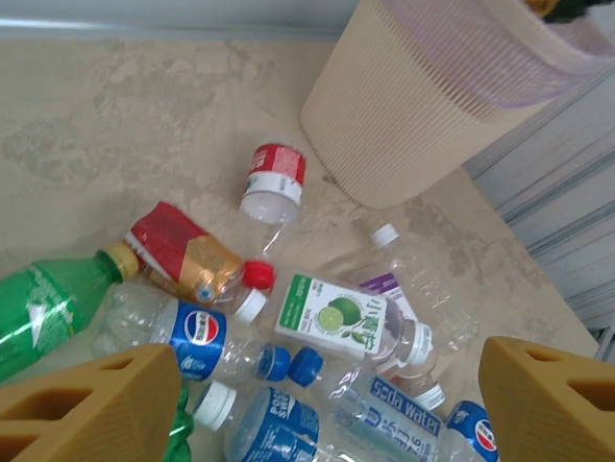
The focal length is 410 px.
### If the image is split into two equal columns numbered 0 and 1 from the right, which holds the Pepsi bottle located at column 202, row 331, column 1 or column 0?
Column 1

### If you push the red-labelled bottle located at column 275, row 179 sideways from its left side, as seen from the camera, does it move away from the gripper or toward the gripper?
Toward the gripper

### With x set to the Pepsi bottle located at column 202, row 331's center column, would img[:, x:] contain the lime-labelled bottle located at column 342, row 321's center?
Yes

